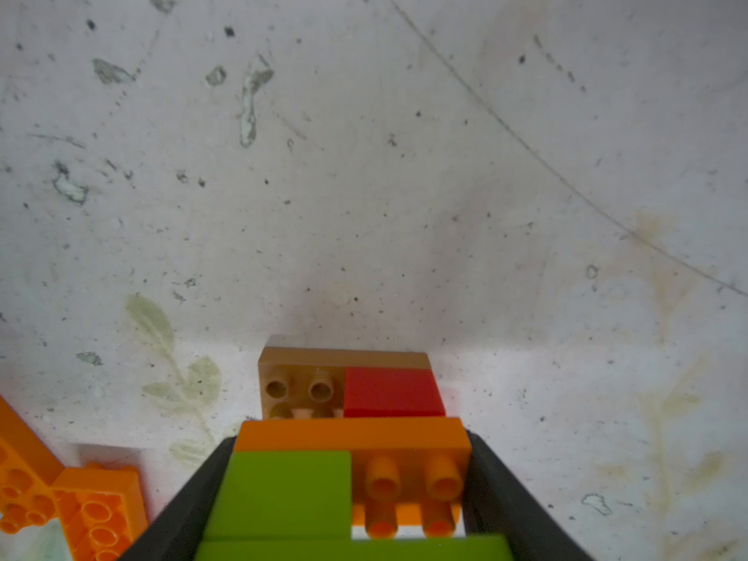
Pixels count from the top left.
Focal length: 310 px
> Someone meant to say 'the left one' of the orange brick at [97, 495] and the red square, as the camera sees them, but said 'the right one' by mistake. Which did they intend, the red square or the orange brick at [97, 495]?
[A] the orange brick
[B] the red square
[A]
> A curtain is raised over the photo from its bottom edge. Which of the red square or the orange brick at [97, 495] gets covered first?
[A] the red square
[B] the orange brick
[B]
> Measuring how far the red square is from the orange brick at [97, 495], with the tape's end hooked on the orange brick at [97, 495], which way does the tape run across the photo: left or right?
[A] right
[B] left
[A]
